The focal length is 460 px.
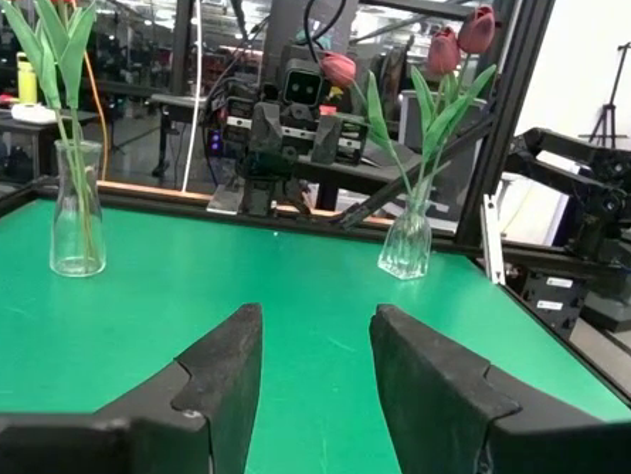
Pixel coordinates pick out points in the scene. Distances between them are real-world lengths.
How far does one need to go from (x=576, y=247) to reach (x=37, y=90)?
2430 mm

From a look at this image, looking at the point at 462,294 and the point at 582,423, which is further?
the point at 462,294

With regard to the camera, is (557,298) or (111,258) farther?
(557,298)

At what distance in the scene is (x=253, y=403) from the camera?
0.088 m

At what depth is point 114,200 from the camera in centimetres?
74.8

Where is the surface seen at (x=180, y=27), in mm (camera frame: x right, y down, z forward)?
(-415, -641, 1382)

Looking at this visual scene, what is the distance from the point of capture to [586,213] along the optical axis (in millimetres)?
872

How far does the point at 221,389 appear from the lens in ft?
0.209

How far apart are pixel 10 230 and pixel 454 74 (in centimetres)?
58.5

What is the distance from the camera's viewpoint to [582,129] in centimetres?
335.1

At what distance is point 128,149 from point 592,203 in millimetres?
3244

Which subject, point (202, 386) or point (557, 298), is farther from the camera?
point (557, 298)

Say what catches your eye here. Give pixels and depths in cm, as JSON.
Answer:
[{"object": "small vase", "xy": [404, 247], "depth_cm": 67.4}, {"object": "slender vase", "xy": [75, 227], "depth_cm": 49.5}]

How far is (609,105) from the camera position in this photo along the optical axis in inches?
126.56

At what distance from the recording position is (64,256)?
1.643 ft

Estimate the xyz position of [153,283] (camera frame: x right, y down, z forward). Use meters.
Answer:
(-0.191, 0.054, 0.526)

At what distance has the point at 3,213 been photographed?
63.3 centimetres

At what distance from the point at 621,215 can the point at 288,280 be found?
60.6 cm
